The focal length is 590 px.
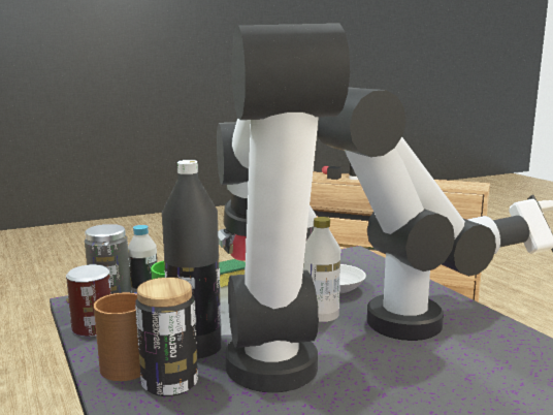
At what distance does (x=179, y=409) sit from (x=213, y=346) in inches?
6.18

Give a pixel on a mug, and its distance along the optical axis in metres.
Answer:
(118,337), 0.852 metres

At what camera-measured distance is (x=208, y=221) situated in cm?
89.5

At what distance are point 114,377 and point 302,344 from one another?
292 mm

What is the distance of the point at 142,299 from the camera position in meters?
0.803

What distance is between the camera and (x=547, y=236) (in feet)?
3.822

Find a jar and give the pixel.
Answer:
(109, 254)

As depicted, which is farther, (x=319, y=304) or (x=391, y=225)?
(x=319, y=304)

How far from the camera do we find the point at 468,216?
8.409ft

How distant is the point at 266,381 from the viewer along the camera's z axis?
2.757 ft

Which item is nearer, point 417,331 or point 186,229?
point 186,229

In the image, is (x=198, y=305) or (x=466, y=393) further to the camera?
(x=198, y=305)

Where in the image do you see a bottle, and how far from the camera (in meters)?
(324,267), 1.051 meters

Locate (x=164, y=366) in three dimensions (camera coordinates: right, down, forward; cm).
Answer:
(-15.6, 22.3, 81.5)

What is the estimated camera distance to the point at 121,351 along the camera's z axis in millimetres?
859

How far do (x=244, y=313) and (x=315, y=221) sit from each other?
0.285 m

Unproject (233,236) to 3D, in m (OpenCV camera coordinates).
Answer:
(-0.081, 0.055, 1.106)

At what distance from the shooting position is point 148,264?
116.8 centimetres

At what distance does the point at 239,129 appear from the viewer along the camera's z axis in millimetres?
871

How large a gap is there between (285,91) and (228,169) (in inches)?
13.73
